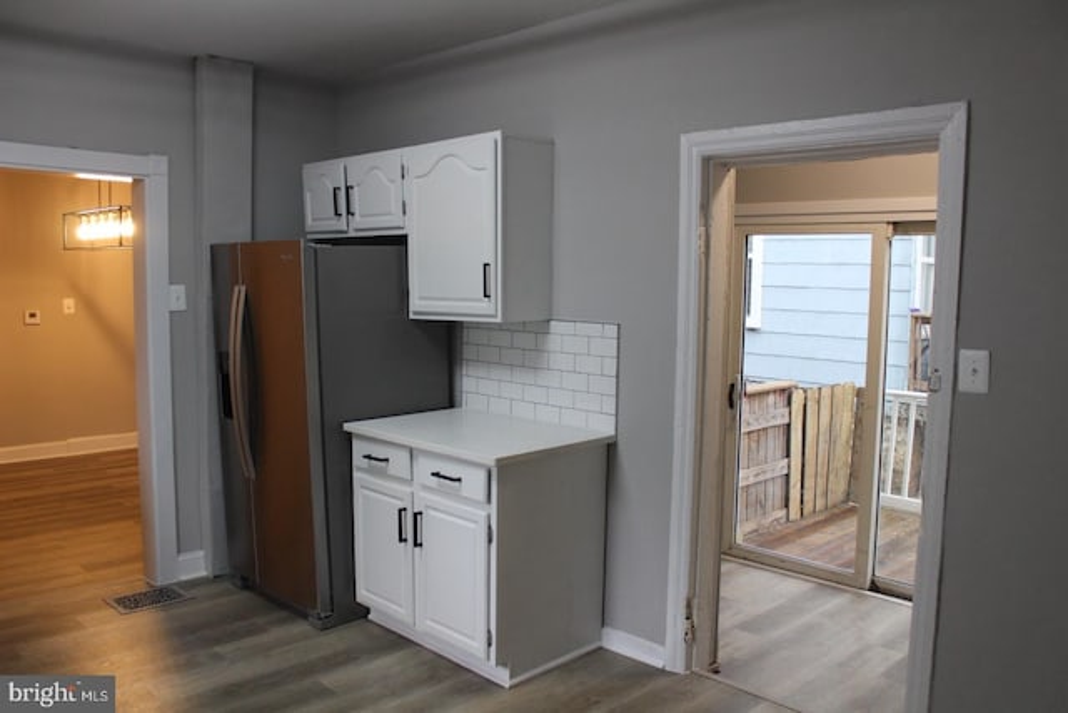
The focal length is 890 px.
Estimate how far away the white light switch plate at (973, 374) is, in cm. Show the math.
Edges: (973, 348), (973, 394)
Physical size ≈ 12.7 cm
Size in pixels = 394 − 348 = 46 px
Distance = focal length × physical size / size in pixels = 890 × 12.7 / 46 = 245.7 cm
